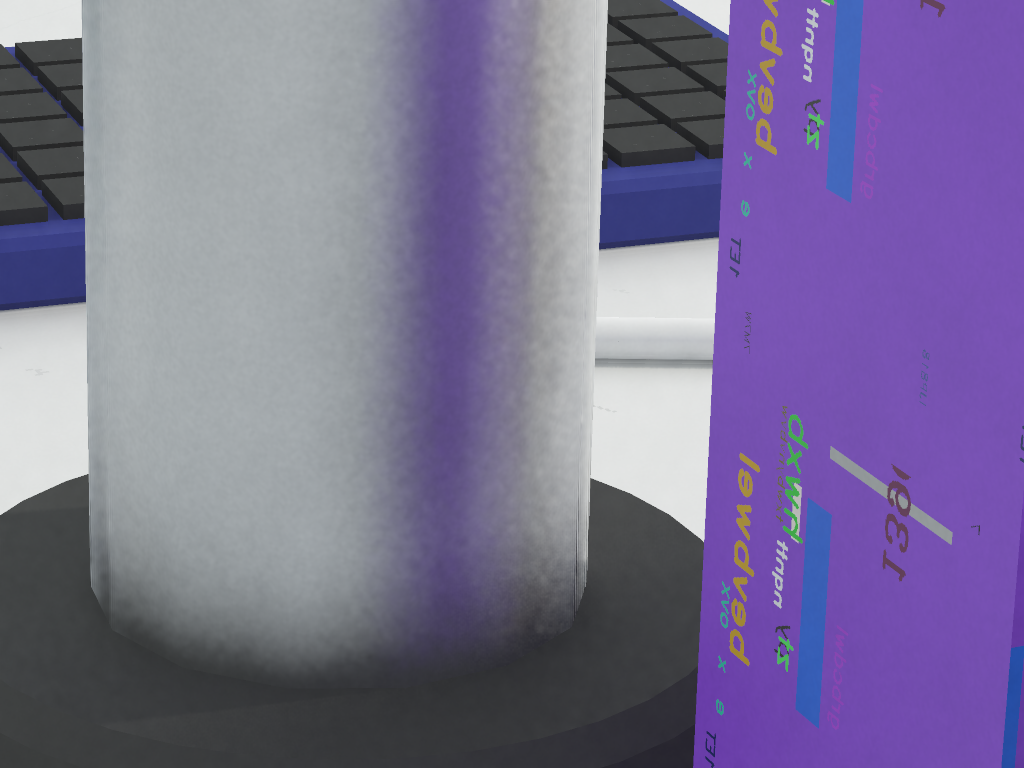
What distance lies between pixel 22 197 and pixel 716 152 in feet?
0.46

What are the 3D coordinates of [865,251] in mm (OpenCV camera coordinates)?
(35, -13, 366)

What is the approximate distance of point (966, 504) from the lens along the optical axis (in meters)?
0.35

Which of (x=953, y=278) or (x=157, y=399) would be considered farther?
(x=157, y=399)

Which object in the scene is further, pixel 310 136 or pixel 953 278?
pixel 310 136

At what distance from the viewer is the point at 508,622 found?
47.4cm

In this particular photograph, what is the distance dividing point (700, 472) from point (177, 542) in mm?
180

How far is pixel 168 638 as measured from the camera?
18.64 inches

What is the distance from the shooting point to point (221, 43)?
1.448 ft

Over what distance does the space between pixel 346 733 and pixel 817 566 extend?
0.09m

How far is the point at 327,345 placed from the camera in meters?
0.45

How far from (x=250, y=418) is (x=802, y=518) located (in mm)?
95

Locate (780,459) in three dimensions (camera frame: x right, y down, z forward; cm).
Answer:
(2.8, 0.8, 38.8)

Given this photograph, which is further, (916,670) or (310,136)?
(310,136)

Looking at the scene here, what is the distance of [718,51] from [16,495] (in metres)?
0.25

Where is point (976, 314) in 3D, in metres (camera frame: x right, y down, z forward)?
(0.043, -0.006, 0.348)

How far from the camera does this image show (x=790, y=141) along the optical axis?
1.238 feet

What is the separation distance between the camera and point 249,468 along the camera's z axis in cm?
45.9

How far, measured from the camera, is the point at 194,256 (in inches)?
17.80

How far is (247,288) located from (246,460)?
0.074 ft

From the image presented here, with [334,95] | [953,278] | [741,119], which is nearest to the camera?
[953,278]

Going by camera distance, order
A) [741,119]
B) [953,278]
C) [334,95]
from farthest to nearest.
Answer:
[334,95]
[741,119]
[953,278]

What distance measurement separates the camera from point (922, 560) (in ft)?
1.19
